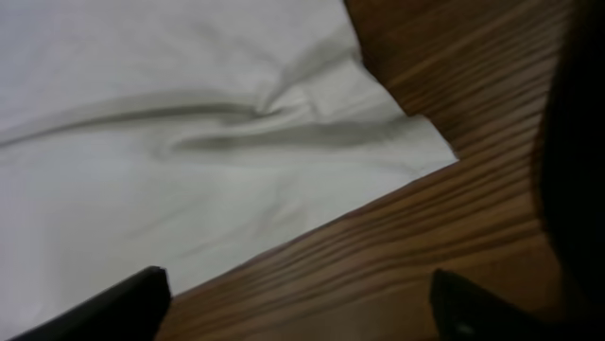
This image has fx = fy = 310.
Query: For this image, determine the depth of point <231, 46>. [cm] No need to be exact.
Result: 18 centimeters.
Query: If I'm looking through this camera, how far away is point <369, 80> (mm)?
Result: 178 millimeters.
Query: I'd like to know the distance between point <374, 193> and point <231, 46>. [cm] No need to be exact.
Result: 13 centimeters.
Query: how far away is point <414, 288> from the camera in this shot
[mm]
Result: 238 millimeters.
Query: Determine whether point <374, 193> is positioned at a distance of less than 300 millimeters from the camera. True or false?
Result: True.
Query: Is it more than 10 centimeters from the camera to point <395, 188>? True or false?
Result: True.
